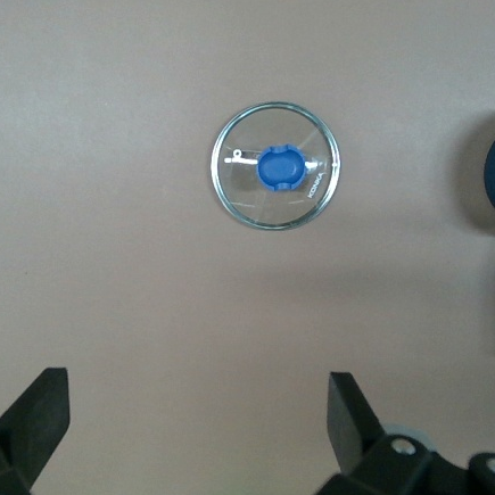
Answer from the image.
Determine how far the end effector tips are from the lid at <275, 167>. In cm, please. Roughly is fine.
=> roughly 42 centimetres
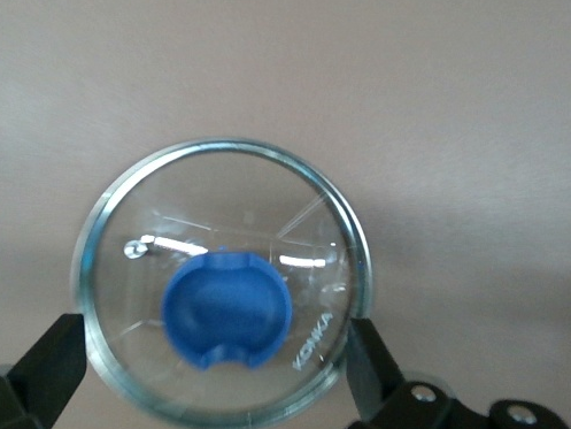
Determine how far the end effector tips are from the lid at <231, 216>. In cm, please. Roughly is fine.
=> roughly 11 centimetres
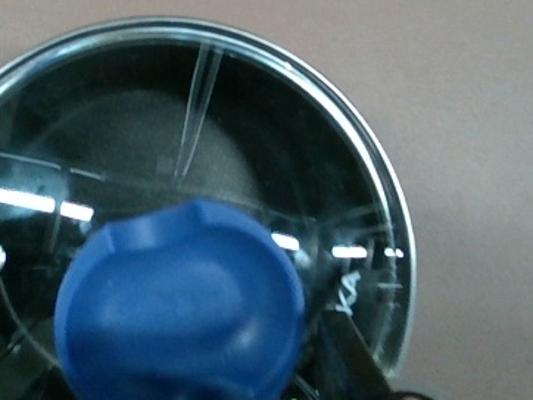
Determine how far the end effector tips are from the blue lid knob. In cm, please. Roughly is fine.
=> roughly 3 centimetres
